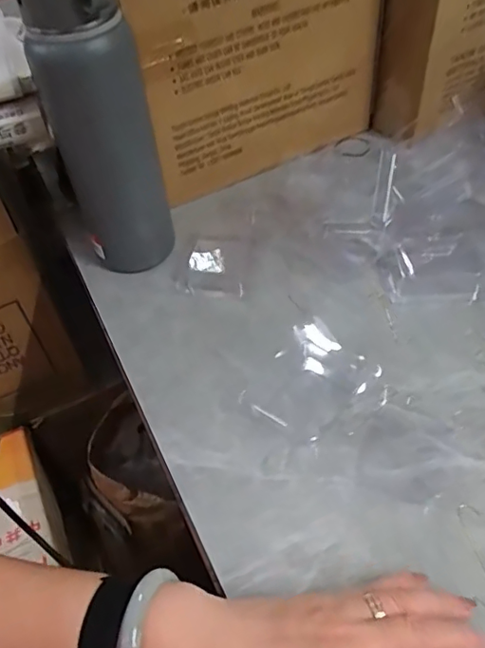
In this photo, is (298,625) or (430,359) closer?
(298,625)

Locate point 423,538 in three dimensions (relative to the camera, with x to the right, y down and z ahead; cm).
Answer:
(11.7, 13.9, 34.7)

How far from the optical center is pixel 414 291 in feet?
1.63

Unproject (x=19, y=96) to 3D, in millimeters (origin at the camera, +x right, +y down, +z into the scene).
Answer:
(-190, -192, 457)

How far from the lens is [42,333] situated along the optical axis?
0.73m

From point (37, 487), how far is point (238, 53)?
1.901 feet

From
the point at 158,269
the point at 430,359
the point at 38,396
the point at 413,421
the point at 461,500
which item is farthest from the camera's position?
the point at 38,396

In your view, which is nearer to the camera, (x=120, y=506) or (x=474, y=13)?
(x=474, y=13)

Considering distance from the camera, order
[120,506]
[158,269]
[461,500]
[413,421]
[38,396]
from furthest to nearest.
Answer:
[38,396]
[120,506]
[158,269]
[413,421]
[461,500]

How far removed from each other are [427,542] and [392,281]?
24.0 cm

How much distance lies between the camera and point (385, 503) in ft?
1.20

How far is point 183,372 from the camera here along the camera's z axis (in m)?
0.45

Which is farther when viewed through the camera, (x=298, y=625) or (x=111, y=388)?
(x=111, y=388)

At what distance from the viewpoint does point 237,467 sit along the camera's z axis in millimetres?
392

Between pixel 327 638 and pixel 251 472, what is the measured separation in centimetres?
13.4

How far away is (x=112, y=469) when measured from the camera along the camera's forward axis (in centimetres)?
76.5

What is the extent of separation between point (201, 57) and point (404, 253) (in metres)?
0.27

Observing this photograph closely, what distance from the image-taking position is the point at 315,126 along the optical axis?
0.65m

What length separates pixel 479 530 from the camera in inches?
13.72

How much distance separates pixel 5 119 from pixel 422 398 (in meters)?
0.42

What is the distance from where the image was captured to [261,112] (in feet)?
1.96

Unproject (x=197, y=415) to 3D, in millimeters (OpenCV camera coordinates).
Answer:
(-36, 73, 424)

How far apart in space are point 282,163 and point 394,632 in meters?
0.51
